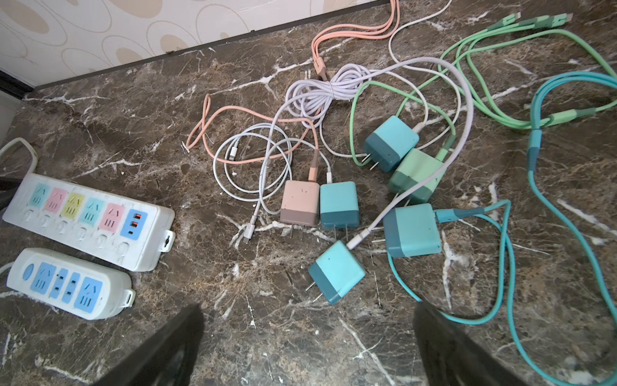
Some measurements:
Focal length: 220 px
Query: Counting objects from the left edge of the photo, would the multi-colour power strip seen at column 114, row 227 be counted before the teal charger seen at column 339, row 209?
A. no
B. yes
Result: B
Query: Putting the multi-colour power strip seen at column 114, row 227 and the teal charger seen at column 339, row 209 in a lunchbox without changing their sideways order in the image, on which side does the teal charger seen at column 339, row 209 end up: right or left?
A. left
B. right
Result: B
